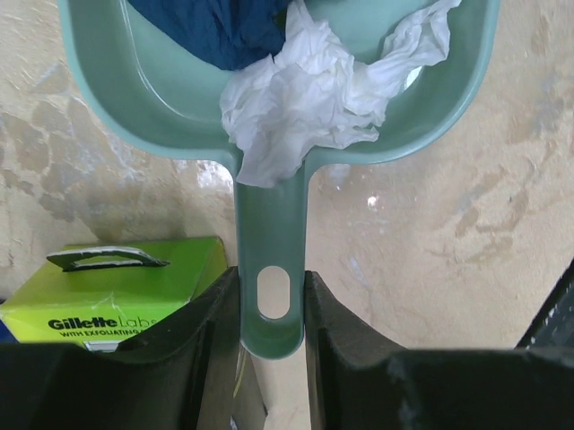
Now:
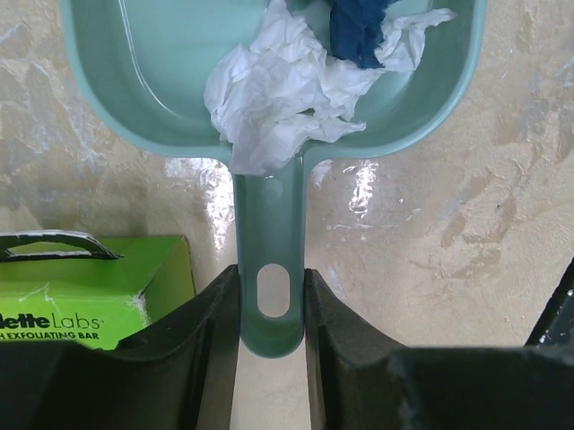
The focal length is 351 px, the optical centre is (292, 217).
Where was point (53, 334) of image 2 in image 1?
[121, 331]
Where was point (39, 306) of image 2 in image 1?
[107, 312]
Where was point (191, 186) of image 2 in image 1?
[222, 195]
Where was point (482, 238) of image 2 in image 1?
[494, 228]
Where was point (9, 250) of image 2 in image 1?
[75, 262]
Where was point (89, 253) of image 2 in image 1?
[140, 262]
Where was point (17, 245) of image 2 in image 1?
[81, 259]
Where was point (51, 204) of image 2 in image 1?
[100, 215]
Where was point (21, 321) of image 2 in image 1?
[94, 322]
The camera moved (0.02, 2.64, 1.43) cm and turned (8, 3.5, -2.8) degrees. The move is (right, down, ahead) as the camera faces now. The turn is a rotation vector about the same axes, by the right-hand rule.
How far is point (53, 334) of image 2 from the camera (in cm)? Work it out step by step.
In image 1: (121, 331)
Lens distortion: small
With the camera's turn undone = (121, 331) rotated by (-8, -3.5, 2.8) degrees = (75, 383)
Parallax in y = 383 - 334 = 49 px
Pixels from centre = 383 - 217 = 166 px
Depth = (focal length * move down - pixels from centre * move ahead) / parallax = (351 * 2.64 - 166 * 1.43) / 49 = (926.64 - 237.38) / 49 = 689.26 / 49 = 14.1 cm
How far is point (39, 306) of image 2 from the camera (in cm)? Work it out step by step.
In image 1: (107, 312)
Lens distortion: small
With the camera's turn undone = (107, 312) rotated by (-8, -3.5, 2.8) degrees = (62, 361)
Parallax in y = 361 - 306 = 55 px
Pixels from centre = 361 - 217 = 144 px
Depth = (focal length * move down - pixels from centre * move ahead) / parallax = (351 * 2.64 - 144 * 1.43) / 55 = (926.64 - 205.92) / 55 = 720.72 / 55 = 13.1 cm
